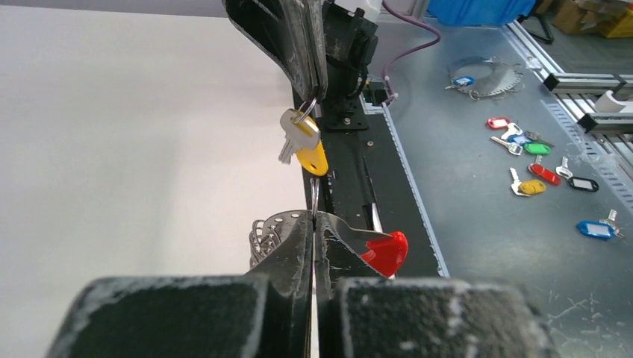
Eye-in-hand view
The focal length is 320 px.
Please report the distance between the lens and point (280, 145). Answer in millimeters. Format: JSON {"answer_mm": 485}
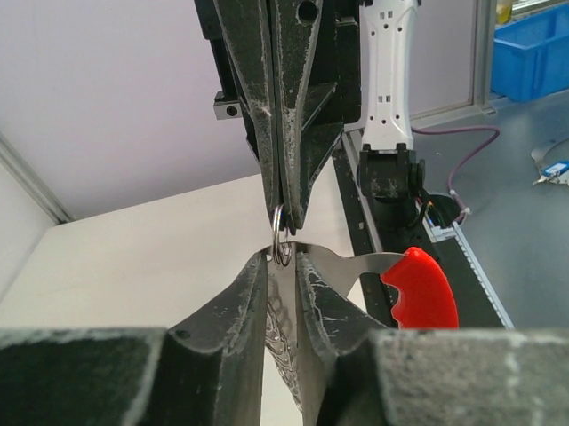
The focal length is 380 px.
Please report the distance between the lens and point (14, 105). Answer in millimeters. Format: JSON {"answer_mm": 787}
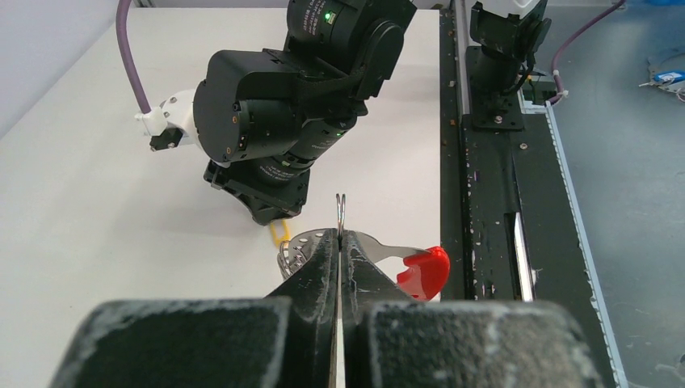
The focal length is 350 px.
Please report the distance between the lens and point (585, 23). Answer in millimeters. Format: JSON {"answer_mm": 634}
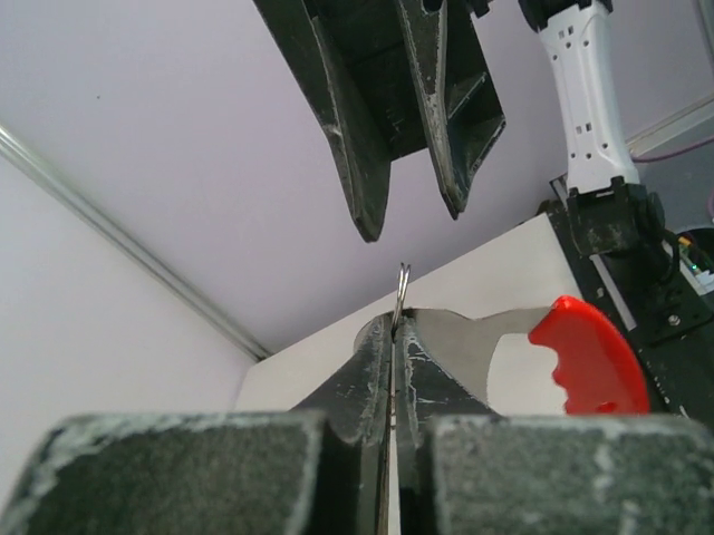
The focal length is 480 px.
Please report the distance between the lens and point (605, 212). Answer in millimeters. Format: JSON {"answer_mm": 477}
